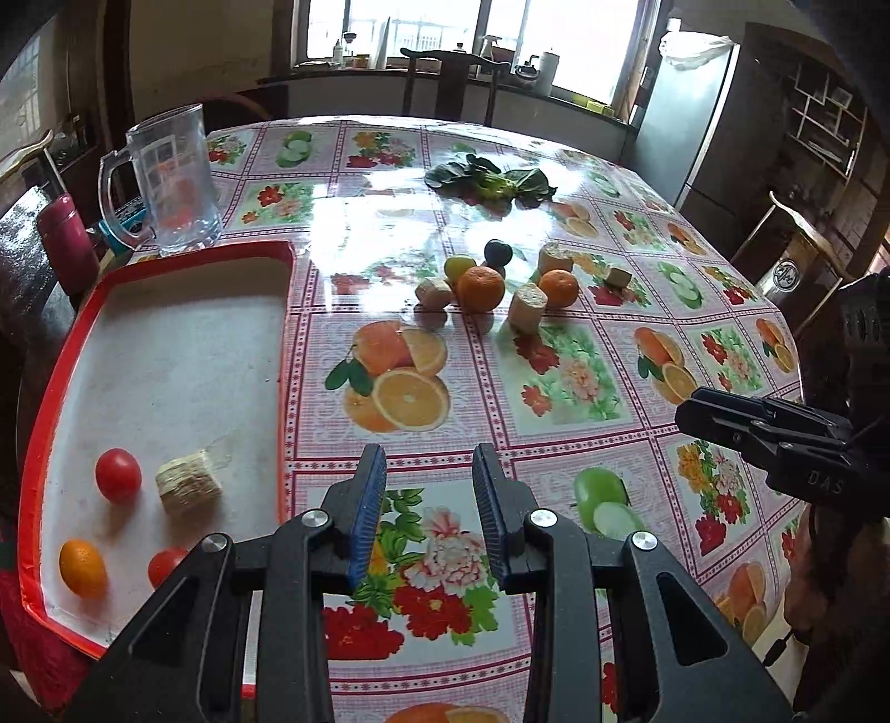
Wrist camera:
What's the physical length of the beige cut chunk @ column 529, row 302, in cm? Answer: I make the beige cut chunk @ column 529, row 302 about 3.8 cm.
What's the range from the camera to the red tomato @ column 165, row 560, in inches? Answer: Depth: 4.0 in.
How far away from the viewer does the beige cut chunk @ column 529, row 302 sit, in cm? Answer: The camera is 24.0 cm from the beige cut chunk @ column 529, row 302.
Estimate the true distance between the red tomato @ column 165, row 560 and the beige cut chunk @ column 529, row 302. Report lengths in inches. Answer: My estimate is 10.8 in.
